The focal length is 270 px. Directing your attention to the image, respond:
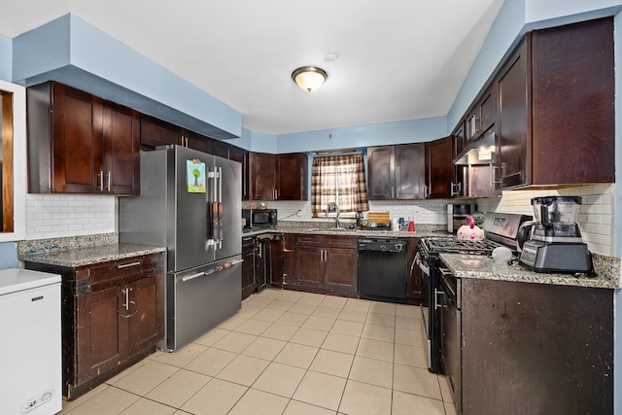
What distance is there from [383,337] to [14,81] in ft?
12.4

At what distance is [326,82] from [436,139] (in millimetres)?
1931

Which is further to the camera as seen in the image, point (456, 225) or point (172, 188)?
point (456, 225)

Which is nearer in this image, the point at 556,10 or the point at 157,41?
the point at 556,10

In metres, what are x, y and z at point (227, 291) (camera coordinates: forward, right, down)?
(3.06, -0.94, 0.95)

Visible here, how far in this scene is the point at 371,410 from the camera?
175cm

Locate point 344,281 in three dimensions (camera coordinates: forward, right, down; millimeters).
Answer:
(3867, 480, 1057)

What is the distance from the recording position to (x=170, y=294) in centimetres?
244

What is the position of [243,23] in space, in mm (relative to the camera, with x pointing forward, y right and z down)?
(1881, -470, -1278)

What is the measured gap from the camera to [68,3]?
1698 mm

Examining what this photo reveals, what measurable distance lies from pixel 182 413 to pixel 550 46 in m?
3.01

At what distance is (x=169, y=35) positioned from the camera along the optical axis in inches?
78.6

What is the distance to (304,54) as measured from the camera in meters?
2.27

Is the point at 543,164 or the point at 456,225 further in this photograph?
the point at 456,225

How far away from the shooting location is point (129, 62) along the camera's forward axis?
7.02 ft

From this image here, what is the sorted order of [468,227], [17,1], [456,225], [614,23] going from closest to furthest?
1. [614,23]
2. [17,1]
3. [468,227]
4. [456,225]

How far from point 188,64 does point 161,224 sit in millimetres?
1442

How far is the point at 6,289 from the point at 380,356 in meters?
2.62

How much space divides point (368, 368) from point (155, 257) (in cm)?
205

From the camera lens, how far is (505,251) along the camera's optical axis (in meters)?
1.79

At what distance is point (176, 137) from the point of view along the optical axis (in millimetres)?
2971

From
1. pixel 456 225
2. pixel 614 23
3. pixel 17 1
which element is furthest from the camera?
pixel 456 225

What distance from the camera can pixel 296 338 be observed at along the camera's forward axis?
8.82 feet
